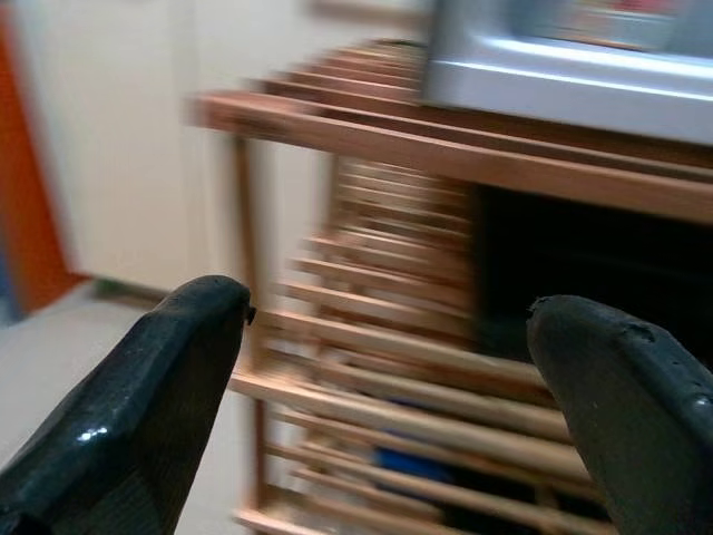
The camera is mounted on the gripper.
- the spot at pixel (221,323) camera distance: 3.3 inches
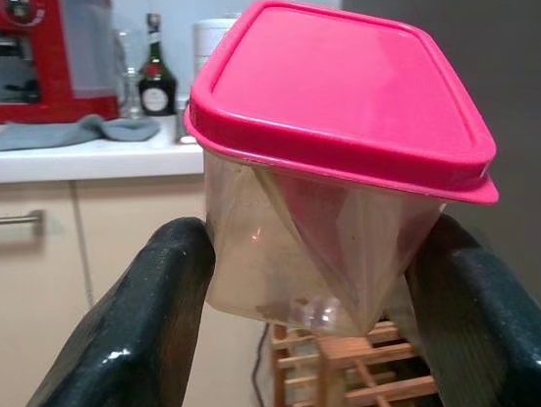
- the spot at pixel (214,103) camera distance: 2.9 inches
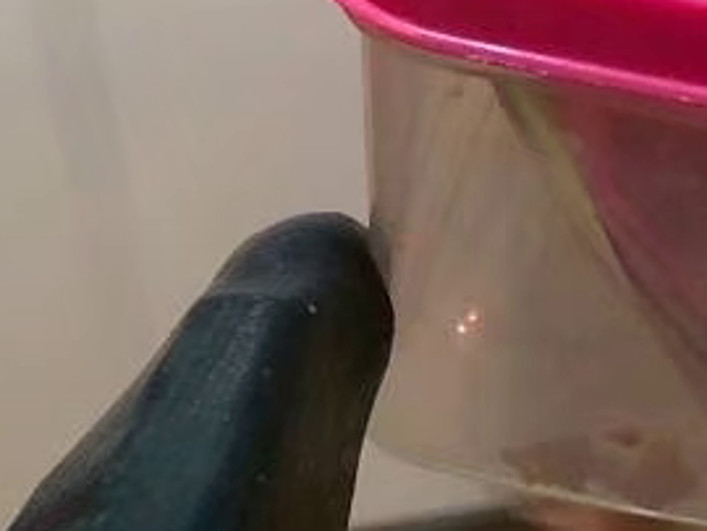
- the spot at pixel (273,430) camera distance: 2.8 inches
